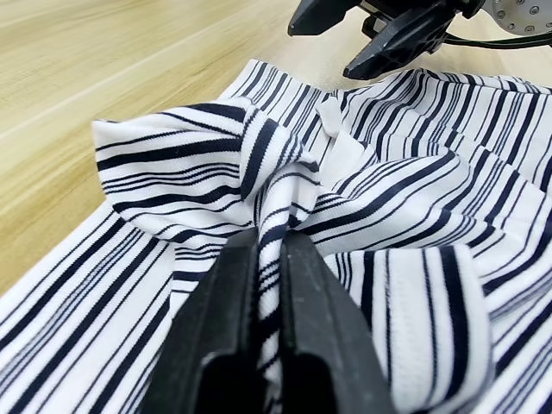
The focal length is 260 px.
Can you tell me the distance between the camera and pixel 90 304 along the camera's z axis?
91mm

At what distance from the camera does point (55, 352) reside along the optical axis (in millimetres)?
80

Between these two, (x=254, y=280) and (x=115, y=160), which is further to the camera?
(x=115, y=160)

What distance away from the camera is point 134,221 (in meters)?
0.103

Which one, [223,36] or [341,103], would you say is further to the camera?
[223,36]

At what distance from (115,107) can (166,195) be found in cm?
10.3

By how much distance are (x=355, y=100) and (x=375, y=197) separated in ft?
0.393

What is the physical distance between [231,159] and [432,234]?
8.1 centimetres

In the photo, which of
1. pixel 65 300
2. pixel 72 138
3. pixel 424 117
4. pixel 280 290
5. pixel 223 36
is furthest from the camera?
pixel 223 36

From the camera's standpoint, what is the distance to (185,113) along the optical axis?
0.097 meters

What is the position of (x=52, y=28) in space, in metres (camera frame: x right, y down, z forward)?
(-0.196, -0.167, 0.219)

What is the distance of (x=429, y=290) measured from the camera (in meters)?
0.073

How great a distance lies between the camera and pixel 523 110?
7.19 inches

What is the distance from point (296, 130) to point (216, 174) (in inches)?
3.37

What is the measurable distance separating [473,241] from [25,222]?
181mm

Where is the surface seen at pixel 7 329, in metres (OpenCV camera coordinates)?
(-0.087, 0.035, 0.082)

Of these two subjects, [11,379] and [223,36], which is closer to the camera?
[11,379]

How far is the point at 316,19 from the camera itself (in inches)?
6.38

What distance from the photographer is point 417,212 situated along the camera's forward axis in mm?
103

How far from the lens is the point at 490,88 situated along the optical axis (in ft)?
0.654

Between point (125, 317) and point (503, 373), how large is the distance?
4.97 inches

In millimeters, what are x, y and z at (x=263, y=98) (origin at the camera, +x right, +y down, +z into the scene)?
(-11, -89, 188)

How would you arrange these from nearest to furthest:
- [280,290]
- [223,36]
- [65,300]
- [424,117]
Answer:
[280,290] < [65,300] < [424,117] < [223,36]
